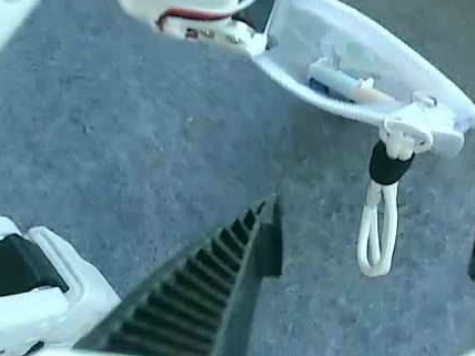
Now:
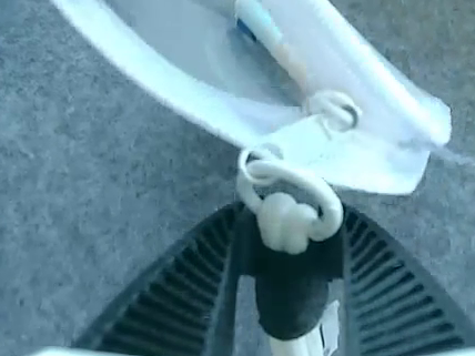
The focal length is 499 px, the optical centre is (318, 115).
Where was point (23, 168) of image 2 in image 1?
[155, 158]
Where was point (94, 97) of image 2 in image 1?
[206, 111]
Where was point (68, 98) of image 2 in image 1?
[187, 109]
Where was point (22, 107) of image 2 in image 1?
[156, 112]
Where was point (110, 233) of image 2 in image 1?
[214, 211]
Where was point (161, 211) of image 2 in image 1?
[248, 200]
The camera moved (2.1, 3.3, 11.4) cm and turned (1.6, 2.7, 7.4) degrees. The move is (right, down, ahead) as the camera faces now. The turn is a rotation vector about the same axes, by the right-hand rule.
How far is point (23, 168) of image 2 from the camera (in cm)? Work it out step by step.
In image 1: (155, 158)
Lens distortion: small
Without the rotation = (155, 158) rotated by (-1.6, -2.7, -7.4) degrees = (136, 195)
Shift in x = 136 − 23 = 113 px
Pixels from centre = 136 − 318 = -182 px
Depth = (focal length × move right − pixels from centre × move ahead) ÷ shift = (499 × 2.1 − (-182) × 11.4) ÷ 113 = (1047.9 − (-2074.8)) ÷ 113 = 3122.7 ÷ 113 = 27.6 cm
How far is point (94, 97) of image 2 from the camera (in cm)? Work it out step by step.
In image 1: (206, 111)
Lens distortion: small
Without the rotation = (206, 111) rotated by (-1.6, -2.7, -7.4) degrees = (182, 141)
Shift in x = 182 − 94 = 88 px
Pixels from centre = 182 − 318 = -136 px
Depth = (focal length × move right − pixels from centre × move ahead) ÷ shift = (499 × 2.1 − (-136) × 11.4) ÷ 88 = (1047.9 − (-1550.4)) ÷ 88 = 2598.3 ÷ 88 = 29.5 cm
